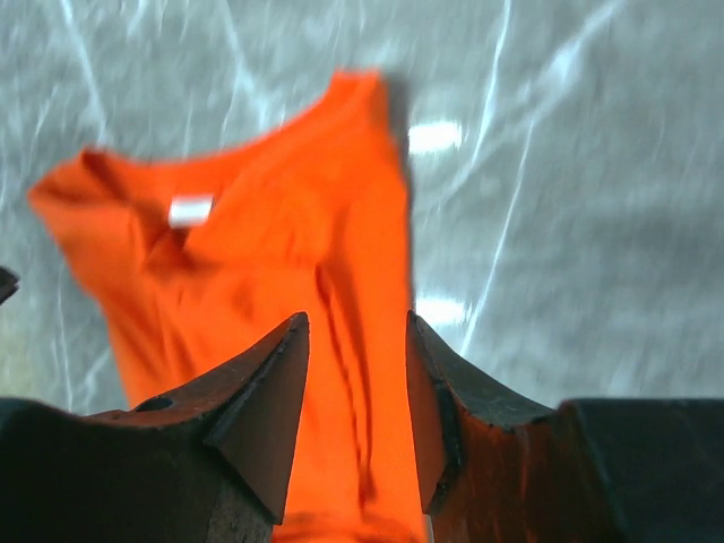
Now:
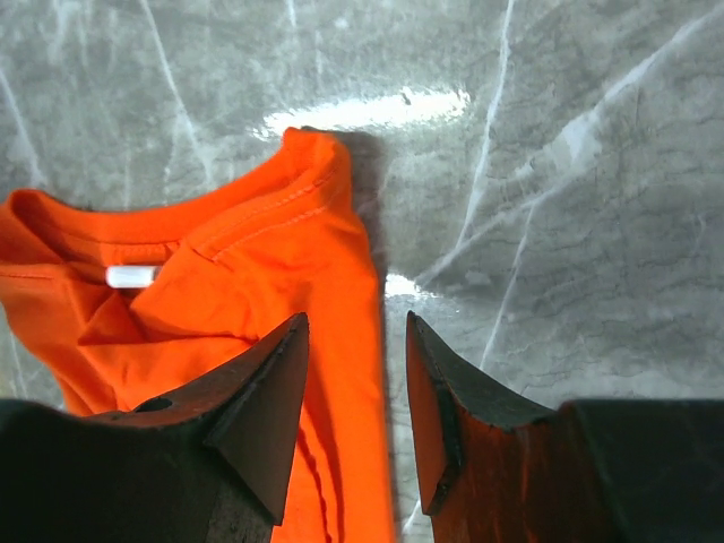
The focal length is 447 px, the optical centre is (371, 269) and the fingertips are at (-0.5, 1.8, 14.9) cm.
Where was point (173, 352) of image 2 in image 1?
[224, 277]
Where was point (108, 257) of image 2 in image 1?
[165, 202]
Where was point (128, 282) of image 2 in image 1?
[183, 223]
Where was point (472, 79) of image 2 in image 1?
[484, 18]
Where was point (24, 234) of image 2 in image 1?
[91, 185]
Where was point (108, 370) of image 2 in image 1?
[164, 297]
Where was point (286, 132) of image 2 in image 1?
[333, 78]
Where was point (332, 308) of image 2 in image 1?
[366, 228]
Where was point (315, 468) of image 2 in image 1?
[347, 380]
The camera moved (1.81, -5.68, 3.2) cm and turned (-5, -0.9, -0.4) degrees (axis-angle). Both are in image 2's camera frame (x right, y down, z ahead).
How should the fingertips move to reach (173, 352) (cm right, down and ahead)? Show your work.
In image 1: (224, 277)
Lens distortion: small
With the camera's turn undone = (224, 277) rotated by (5, 0.9, 0.4) degrees = (231, 237)
Disparity in y = 237 - 352 = -115 px
Pixels from centre = 237 - 269 = -32 px
Depth = (focal length * move down - pixels from centre * move ahead) / disparity = (447 * (-5.68) - (-32) * 3.2) / (-115) = (-2538.96 - (-102.4)) / (-115) = -2436.56 / (-115) = 21.2 cm
Right of the camera = (x - centre x) * depth / focal length = (173 - 371) * 21.2 / 447 = -9.4 cm
Down from the camera = (y - centre y) * depth / focal length = (352 - 269) * 21.2 / 447 = 3.9 cm
From the fingertips = (right, down, depth) - fingertips = (-9.4, 3.9, 21.2) - (-0.5, 1.8, 14.9) = (-8.9, 2.1, 6.3) cm
Would closing now pinch that exact spot? no
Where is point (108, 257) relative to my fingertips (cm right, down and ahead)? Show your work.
In image 1: (165, 202)
Lens distortion: small
With the camera's turn undone = (165, 202) rotated by (5, 0.9, 0.4) degrees = (171, 161)
Disparity in y = 161 - 257 = -96 px
Pixels from centre = 161 - 269 = -108 px
Depth = (focal length * move down - pixels from centre * move ahead) / disparity = (447 * (-5.68) - (-108) * 3.2) / (-96) = (-2538.96 - (-345.6)) / (-96) = -2193.36 / (-96) = 22.8 cm
Right of the camera: about -13.6 cm
Down from the camera: about -0.6 cm
From the fingertips = (right, down, depth) - fingertips = (-13.6, -0.6, 22.8) - (-0.5, 1.8, 14.9) = (-13.1, -2.4, 7.9) cm
Would closing now pinch that exact spot? no
